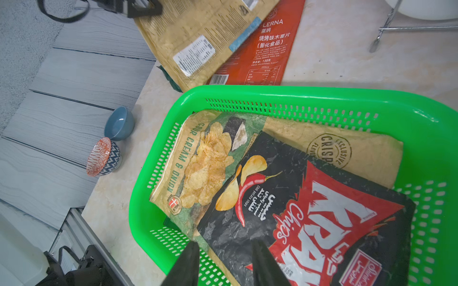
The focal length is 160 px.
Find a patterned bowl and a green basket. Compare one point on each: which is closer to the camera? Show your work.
Patterned bowl: at (102, 167), depth ~ 44.1 cm
Green basket: at (404, 115), depth ~ 14.9 cm
Depths: 14.9 < 44.1
Closer: green basket
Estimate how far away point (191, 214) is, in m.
0.244
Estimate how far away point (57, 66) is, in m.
0.464
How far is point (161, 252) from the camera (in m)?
0.220
